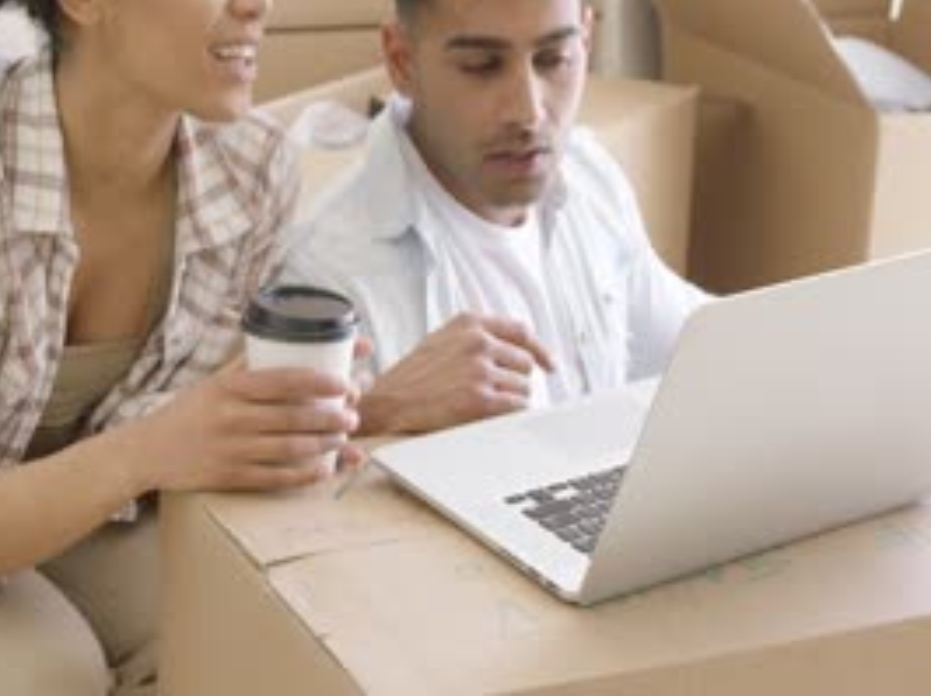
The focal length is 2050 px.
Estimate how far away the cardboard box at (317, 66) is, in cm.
261.5
